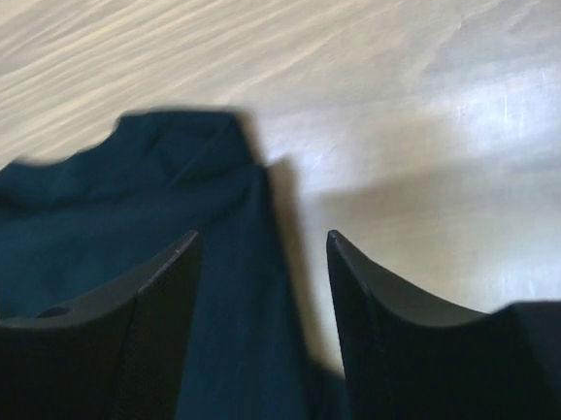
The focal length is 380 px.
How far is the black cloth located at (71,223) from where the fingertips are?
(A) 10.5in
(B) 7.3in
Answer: (B) 7.3in
